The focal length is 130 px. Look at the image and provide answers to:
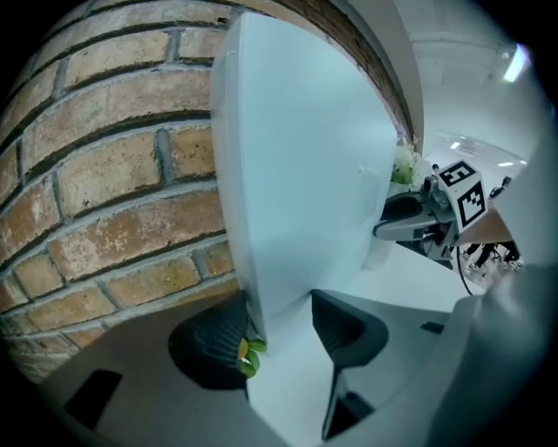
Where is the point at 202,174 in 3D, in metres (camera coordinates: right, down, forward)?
(-0.071, -0.048, 0.109)

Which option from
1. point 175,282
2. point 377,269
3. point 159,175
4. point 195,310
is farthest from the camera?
point 377,269

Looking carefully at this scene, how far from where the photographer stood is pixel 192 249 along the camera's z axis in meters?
0.125

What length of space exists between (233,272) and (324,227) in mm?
134

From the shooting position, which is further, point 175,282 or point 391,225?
point 391,225

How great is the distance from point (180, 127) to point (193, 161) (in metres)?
0.034

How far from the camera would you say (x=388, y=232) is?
16.8cm

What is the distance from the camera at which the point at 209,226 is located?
0.424ft

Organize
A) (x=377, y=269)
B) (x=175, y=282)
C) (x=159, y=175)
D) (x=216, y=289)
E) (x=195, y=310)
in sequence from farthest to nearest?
(x=377, y=269) → (x=216, y=289) → (x=175, y=282) → (x=159, y=175) → (x=195, y=310)

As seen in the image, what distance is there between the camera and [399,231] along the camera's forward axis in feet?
0.503

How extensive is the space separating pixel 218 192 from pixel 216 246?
61mm

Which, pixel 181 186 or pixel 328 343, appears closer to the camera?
pixel 328 343

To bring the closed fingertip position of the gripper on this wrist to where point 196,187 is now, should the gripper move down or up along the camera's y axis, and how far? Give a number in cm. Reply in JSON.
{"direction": "up", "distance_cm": 8.9}

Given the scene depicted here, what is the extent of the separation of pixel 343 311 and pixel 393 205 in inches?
9.62

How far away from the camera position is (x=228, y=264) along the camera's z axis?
6.23 inches

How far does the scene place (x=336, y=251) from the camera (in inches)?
4.34

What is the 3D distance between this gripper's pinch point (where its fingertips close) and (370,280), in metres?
0.299

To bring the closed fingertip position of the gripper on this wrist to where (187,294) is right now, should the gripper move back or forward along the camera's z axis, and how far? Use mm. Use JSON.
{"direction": "forward", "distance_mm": 25}

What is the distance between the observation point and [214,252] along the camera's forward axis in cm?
14.2

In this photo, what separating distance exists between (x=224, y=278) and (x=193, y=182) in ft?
0.407

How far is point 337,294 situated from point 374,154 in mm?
133

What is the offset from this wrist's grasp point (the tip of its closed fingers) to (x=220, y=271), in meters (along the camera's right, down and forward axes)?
(-0.082, 0.005, 0.044)

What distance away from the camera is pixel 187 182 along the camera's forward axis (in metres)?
0.103

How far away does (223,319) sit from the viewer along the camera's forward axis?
0.061 metres

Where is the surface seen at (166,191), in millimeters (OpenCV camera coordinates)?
(-99, -30, 95)

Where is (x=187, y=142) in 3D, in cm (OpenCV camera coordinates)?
(-8.0, -7.3, 9.1)

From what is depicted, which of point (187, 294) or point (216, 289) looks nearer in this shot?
point (187, 294)
